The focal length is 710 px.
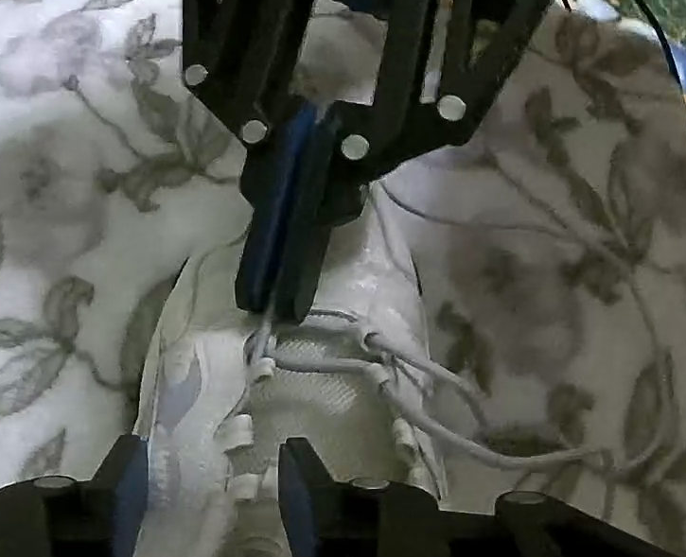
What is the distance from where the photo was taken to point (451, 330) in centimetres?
27.3

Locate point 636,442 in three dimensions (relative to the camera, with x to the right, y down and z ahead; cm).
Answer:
(11.9, 6.4, 26.1)

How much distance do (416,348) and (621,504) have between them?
121mm

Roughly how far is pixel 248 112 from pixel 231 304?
5.5cm

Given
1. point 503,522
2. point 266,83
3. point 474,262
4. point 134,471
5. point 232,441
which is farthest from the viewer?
point 474,262

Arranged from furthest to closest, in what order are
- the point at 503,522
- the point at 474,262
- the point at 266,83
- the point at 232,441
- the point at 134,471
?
the point at 474,262 > the point at 266,83 > the point at 232,441 > the point at 134,471 > the point at 503,522

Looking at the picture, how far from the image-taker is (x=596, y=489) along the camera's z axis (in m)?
0.250

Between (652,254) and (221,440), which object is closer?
(221,440)

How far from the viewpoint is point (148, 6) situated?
33.4 centimetres

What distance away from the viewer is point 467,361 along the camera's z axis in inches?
10.53

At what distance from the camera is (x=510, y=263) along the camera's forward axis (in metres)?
0.289

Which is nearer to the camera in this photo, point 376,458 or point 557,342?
point 376,458

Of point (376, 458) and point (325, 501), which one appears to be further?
point (376, 458)

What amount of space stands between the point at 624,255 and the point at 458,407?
0.357ft

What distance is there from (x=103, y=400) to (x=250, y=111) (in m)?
0.120

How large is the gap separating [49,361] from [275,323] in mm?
107

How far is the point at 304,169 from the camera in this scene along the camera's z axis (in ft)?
0.621

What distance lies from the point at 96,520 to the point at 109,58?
0.268 meters

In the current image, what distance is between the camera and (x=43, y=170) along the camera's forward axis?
283 mm

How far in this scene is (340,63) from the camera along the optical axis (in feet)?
1.074

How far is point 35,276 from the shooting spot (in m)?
0.260

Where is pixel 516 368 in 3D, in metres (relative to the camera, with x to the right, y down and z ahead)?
(0.068, 0.034, 0.269)

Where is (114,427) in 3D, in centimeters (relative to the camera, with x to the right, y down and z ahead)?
(-8.0, 5.4, 23.8)
